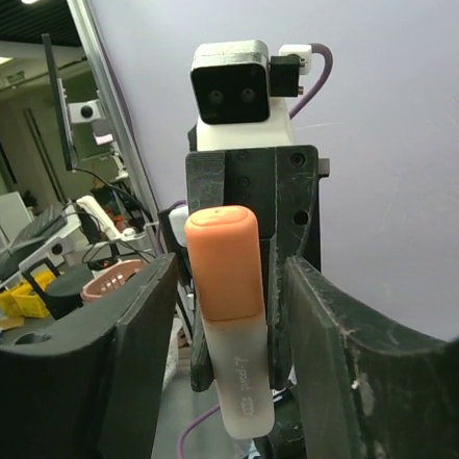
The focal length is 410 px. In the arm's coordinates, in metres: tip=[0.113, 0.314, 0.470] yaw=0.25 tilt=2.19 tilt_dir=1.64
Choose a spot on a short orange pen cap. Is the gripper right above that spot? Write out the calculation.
Short orange pen cap: at (222, 234)
Going straight down, the gripper lands at: (252, 346)
Error right in the picture ≈ 0.001 m
Error up in the picture ≈ -0.015 m, ignoring height (the point only appears above the landing spot because of the viewpoint)
Picture right, in the arm's axes = (cos(yaw), sin(yaw)) = (cos(0.25), sin(0.25)) = (0.969, 0.247)
Picture up, in the arm's axes = (-sin(yaw), cos(yaw)) = (-0.247, 0.969)
Move = error right × picture right + error up × picture up = 0.001 × (0.969, 0.247) + (-0.015) × (-0.247, 0.969) = (0.005, -0.014) m
Target = tip + move = (0.113, 0.314) + (0.005, -0.014) = (0.118, 0.300) m
Length of the move = √(0.005² + (-0.014)²) = 0.015 m
Lined up (within 0.02 m)? 0.015 < 0.02, so yes
